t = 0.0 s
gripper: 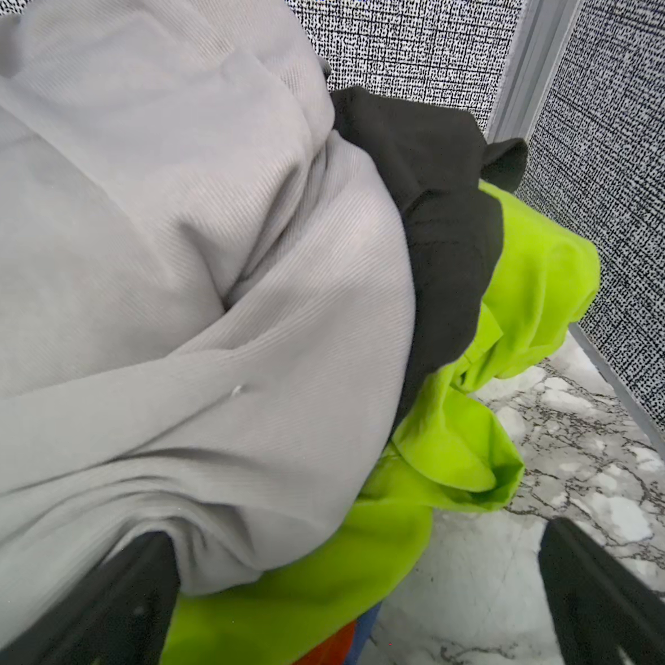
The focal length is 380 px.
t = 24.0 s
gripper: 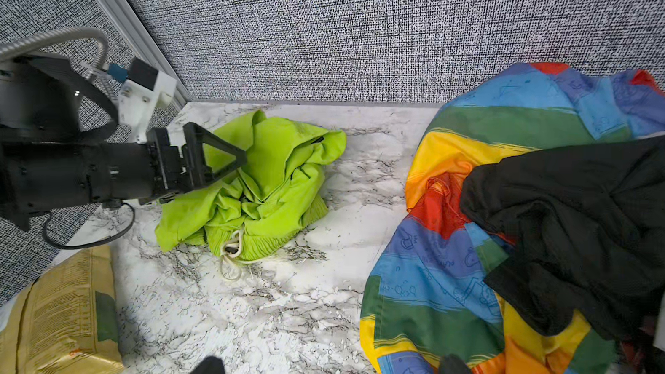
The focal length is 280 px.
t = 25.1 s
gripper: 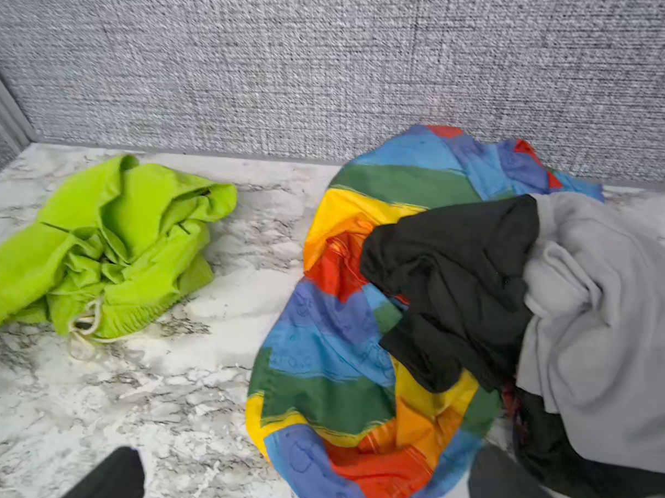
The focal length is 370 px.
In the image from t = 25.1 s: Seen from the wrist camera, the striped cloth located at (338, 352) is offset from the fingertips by 1.3 in right.
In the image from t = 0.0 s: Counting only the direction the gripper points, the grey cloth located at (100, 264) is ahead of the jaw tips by 0.9 in.
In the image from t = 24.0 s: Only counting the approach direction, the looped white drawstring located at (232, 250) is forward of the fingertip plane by 11.8 in.
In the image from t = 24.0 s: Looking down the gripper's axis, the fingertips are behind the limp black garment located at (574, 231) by 6.1 in.
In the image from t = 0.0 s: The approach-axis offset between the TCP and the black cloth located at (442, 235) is 2.1 in.
